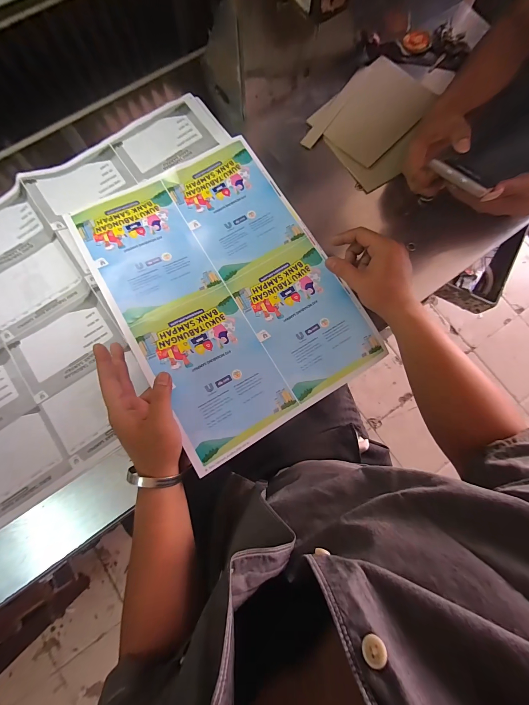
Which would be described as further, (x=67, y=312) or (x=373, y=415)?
(x=373, y=415)

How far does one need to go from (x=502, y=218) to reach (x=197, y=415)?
53.3cm

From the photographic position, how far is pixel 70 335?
404mm

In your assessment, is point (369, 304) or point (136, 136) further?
point (136, 136)

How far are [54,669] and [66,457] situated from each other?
3.836 feet

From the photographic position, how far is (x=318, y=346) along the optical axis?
41.3 centimetres

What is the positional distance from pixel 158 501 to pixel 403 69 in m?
0.794

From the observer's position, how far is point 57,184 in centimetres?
43.6

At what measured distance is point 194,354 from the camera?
0.390 meters

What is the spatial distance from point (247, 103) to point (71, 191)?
1.028ft

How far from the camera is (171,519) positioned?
32.8cm

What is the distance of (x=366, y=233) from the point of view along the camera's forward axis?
1.237 feet

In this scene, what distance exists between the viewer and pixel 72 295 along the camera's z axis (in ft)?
1.380

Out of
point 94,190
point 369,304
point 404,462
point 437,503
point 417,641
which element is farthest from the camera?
point 404,462

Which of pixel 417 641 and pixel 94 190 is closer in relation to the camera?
pixel 417 641

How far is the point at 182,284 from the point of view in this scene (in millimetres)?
422

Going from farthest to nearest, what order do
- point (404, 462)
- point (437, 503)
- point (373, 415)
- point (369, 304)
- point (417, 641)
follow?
point (373, 415) → point (404, 462) → point (369, 304) → point (437, 503) → point (417, 641)

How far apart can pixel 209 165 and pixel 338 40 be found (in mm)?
311

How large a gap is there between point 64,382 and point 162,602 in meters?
0.302

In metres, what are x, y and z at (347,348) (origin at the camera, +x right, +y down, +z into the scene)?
(0.122, -0.006, 0.410)

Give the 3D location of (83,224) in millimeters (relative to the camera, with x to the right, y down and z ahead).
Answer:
(-275, -195, 421)

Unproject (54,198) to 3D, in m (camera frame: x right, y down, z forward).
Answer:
(-0.325, -0.239, 0.429)

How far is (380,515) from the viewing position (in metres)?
0.239
